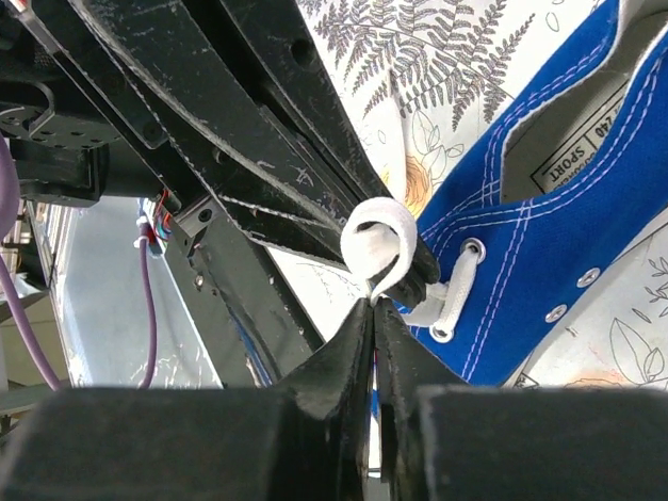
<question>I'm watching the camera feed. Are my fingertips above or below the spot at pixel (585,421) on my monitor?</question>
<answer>The fingertips appear above the spot at pixel (585,421) in the frame.</answer>
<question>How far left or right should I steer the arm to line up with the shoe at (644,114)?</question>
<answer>Estimate: 67 mm to the right.</answer>
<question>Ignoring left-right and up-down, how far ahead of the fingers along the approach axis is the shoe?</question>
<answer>17 mm forward.</answer>
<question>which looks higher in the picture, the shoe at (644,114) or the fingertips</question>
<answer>The shoe at (644,114) is higher in the picture.</answer>
